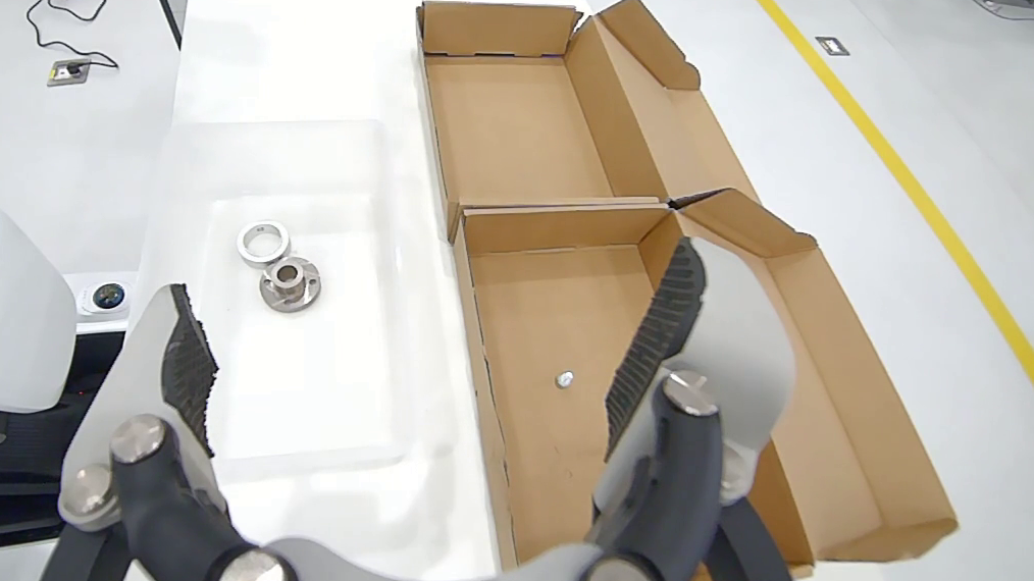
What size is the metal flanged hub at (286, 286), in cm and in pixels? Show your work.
True size: about 5.3 cm
Edge pixels: (263, 298), (317, 271)
Size in the image = sqrt((317 - 263)^2 + (298 - 271)^2) = 60 px
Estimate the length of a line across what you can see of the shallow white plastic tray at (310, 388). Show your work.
True size: about 30.5 cm
Edge pixels: (253, 124), (284, 472)
Size in the image = sqrt((284 - 253)^2 + (472 - 124)^2) = 349 px
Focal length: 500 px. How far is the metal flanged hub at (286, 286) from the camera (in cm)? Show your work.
Distance from the camera = focal length * true size / size in the image = 500 * 5.3 / 60 = 44.2 cm
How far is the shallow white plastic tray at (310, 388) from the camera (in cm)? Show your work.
Distance from the camera = focal length * true size / size in the image = 500 * 30.5 / 349 = 43.7 cm
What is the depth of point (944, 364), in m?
1.301
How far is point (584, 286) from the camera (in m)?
0.499
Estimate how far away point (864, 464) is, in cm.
47.2
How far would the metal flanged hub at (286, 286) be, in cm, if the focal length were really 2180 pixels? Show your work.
Distance from the camera = focal length * true size / size in the image = 2180 * 5.3 / 60 = 192.6 cm
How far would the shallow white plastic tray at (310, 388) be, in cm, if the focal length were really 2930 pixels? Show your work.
Distance from the camera = focal length * true size / size in the image = 2930 * 30.5 / 349 = 256.1 cm
